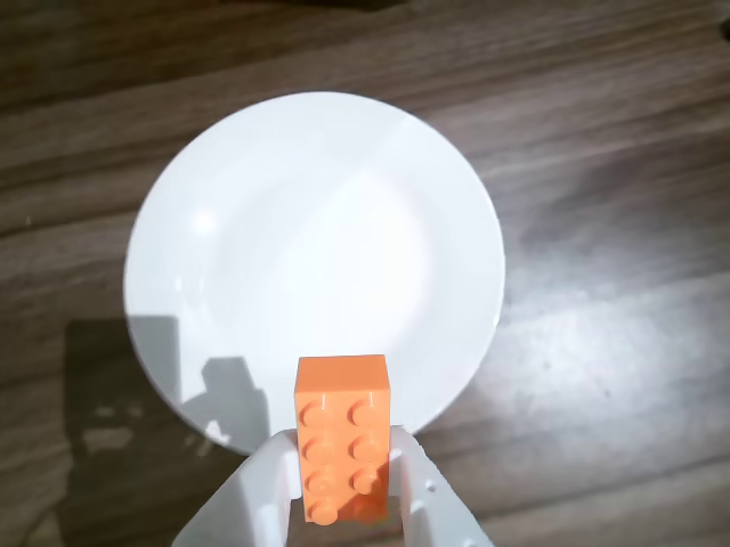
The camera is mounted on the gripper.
Query: the depth at the white round plate at (315, 256), in centimeters? Round it.
Result: 20
Query: The lego block at (341, 434) — depth, in centimeters? Round it.
Result: 9
Query: Let me check the distance from the lego block at (341, 434) to the white round plate at (315, 256). Use centimeters. Round it.
Result: 12
Query: Quick one: depth of pixel (501, 484), in centimeters? Round it.
Result: 17
